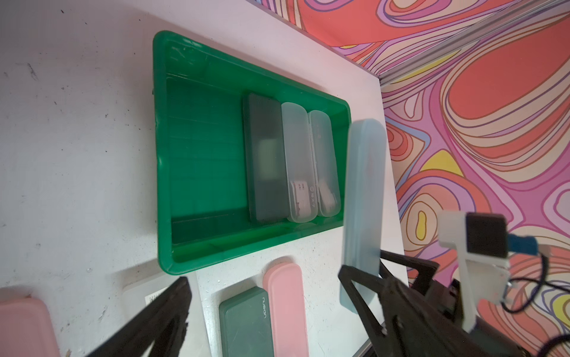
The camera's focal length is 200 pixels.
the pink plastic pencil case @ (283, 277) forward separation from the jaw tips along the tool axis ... 6.4 in
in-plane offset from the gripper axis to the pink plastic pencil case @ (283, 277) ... left by 0.1 in / down by 8.0 in
